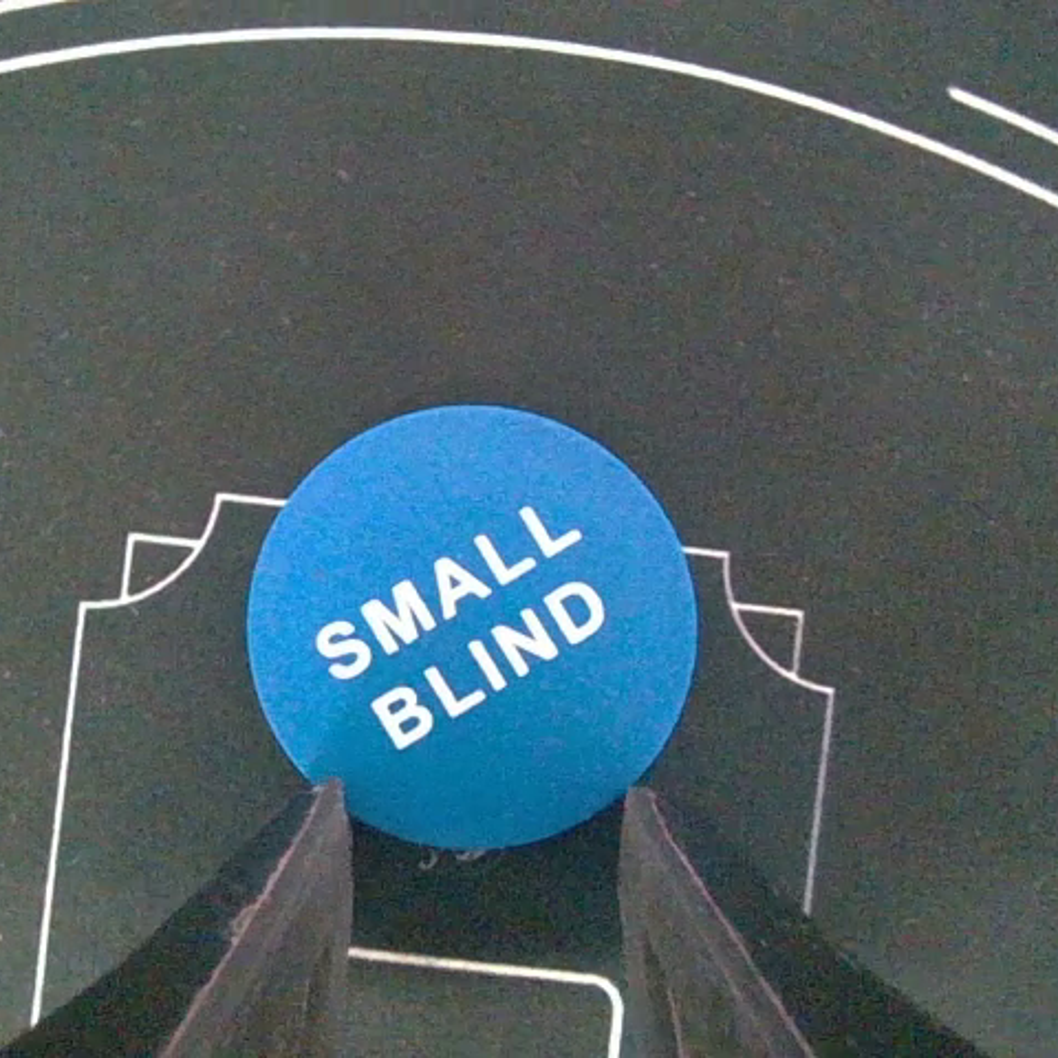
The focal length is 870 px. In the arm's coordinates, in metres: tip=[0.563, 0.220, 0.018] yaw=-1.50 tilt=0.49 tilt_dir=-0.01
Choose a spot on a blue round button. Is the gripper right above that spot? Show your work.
Blue round button: pixel (477, 627)
Going straight down, the gripper lands at: (485, 832)
Offset right in the image: about -0.001 m
Offset up in the image: about 0.023 m
Image right, in the arm's axes = (cos(yaw), sin(yaw)) = (cos(-1.50), sin(-1.50)) = (0.071, -0.997)
Image up, in the arm's axes = (-sin(yaw), cos(yaw)) = (0.997, 0.071)
Move = offset right * image right + offset up * image up = -0.001 * (0.071, -0.997) + 0.023 * (0.997, 0.071) = (0.023, 0.003) m
Target = tip + move = (0.563, 0.220) + (0.023, 0.003) = (0.586, 0.223) m
Length of the move = sqrt(0.023^2 + 0.003^2) = 0.023 m
Lined up (within 0.02 m)? 0.023 >= 0.02, so no
